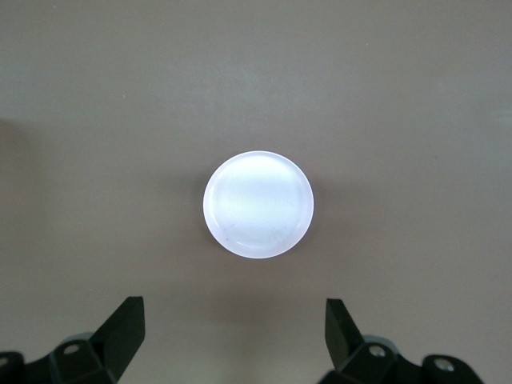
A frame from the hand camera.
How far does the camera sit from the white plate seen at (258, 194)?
52.6 centimetres.
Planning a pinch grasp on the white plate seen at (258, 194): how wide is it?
Somewhere near 18.4 centimetres.
